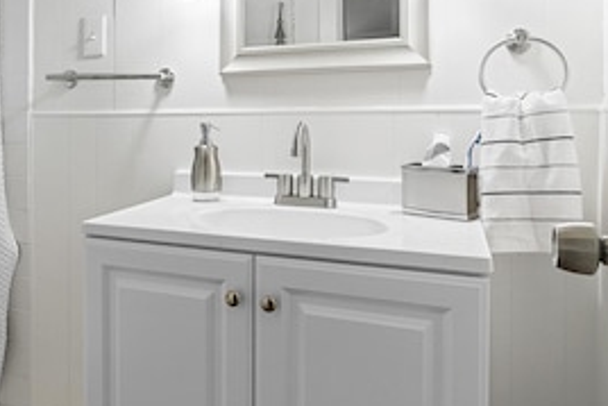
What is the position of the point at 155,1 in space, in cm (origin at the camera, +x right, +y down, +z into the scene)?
(-44, -60, 168)

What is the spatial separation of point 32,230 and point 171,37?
2.59 ft

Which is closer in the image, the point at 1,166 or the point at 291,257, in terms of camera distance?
the point at 291,257

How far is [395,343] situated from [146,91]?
1.02 meters

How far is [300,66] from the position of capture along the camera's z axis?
1605 millimetres

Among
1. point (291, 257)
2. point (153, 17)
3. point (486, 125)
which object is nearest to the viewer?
point (291, 257)

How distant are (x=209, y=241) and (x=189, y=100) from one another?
645 mm

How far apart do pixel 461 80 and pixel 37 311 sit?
4.75ft

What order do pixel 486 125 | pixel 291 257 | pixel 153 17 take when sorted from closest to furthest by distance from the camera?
pixel 291 257
pixel 486 125
pixel 153 17

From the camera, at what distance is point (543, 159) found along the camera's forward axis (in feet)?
4.45

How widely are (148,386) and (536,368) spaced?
870 mm

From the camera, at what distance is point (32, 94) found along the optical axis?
1.82 m

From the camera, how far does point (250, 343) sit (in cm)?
121

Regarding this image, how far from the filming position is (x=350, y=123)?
1609 millimetres

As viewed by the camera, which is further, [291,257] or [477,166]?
[477,166]

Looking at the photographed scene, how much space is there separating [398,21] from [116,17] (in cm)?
82

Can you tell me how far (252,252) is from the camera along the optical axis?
3.90 feet

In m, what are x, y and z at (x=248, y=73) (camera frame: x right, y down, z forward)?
(-0.16, -0.36, 1.65)

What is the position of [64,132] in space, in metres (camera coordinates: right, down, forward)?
(-0.77, -0.22, 1.82)

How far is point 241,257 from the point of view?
3.92 feet

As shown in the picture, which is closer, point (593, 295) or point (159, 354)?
point (159, 354)

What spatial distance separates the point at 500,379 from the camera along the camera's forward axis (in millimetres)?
1598

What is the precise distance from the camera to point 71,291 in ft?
6.13
